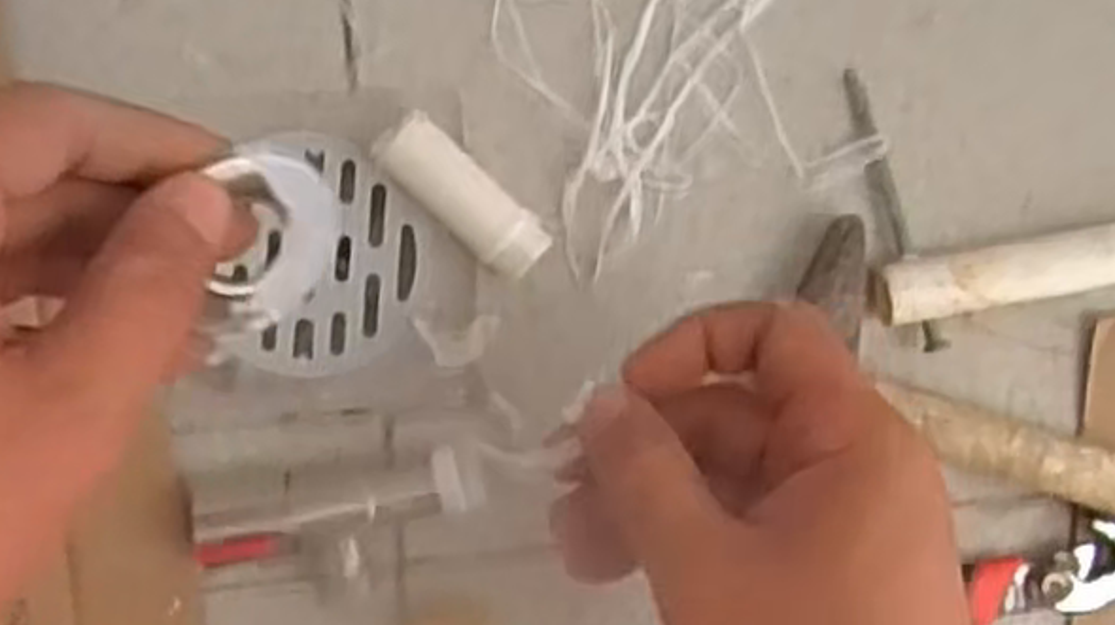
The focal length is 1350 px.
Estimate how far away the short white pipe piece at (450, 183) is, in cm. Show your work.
Endpoints: (389, 129), (535, 264)
Actual size ≈ 6.2 cm
Apparent size = √((535 − 389)² + (264 − 129)²) = 199 px
Depth = focal length × actual size ÷ apparent size = 1350 × 6.2 ÷ 199 = 42.1 cm
